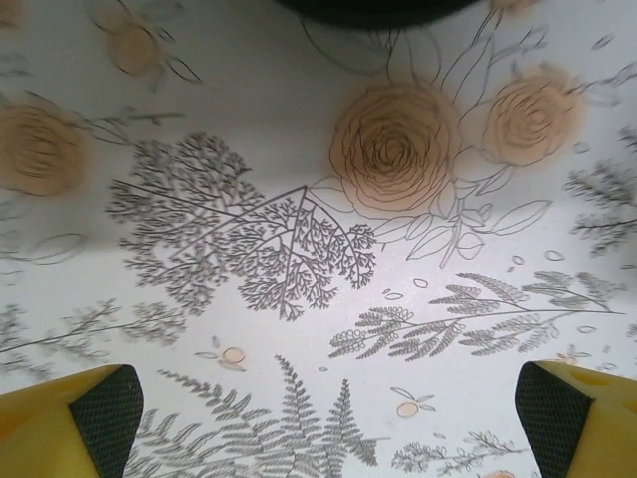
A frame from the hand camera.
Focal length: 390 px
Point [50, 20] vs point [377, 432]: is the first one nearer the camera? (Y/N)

Y

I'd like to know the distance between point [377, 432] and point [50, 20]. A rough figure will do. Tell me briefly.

About 18 cm, straight-line.

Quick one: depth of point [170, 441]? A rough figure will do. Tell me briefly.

Its depth is about 16 cm.

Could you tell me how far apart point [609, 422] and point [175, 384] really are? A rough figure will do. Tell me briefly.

13 cm

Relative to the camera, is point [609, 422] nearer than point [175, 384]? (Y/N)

Y

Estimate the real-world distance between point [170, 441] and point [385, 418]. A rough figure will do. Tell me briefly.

Estimated: 9 cm.

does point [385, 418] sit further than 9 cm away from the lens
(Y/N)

Y

